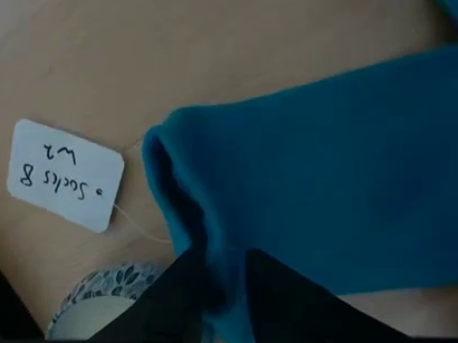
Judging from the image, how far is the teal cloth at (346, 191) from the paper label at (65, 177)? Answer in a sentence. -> It's about 10.1cm.
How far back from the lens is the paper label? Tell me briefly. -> Approximately 13.8cm.
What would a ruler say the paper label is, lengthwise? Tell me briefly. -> Roughly 4.7cm.
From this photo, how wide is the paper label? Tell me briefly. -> roughly 3.2cm
